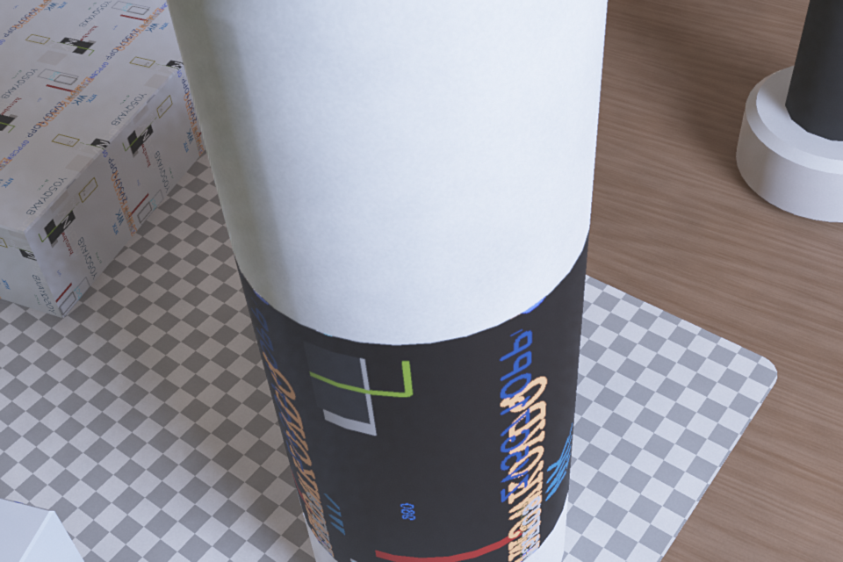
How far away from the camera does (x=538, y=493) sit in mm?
298

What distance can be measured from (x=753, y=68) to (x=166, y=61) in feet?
0.965

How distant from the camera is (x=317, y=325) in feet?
0.763

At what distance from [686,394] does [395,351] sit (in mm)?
207

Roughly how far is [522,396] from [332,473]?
2.28 inches

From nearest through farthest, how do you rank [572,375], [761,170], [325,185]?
[325,185], [572,375], [761,170]

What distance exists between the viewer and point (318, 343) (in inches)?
9.35

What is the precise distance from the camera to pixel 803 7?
580 millimetres

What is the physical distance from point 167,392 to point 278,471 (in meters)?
0.062

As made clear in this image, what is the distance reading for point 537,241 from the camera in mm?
222

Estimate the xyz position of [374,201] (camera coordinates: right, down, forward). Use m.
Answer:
(-0.009, -0.015, 0.199)

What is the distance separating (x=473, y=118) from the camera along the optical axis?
18.9 centimetres

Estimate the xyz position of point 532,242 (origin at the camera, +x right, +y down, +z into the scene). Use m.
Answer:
(0.023, -0.008, 0.221)

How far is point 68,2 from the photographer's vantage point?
53.0cm

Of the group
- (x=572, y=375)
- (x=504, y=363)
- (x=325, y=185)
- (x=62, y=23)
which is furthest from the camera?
(x=62, y=23)

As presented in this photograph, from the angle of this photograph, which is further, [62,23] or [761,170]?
[62,23]

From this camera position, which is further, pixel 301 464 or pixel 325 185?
pixel 301 464

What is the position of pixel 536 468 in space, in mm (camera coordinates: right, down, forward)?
(31, 51, 287)

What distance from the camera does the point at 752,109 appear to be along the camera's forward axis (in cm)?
46.9

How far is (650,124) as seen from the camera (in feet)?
1.703

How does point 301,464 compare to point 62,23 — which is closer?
point 301,464

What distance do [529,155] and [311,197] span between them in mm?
42

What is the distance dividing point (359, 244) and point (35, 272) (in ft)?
0.879
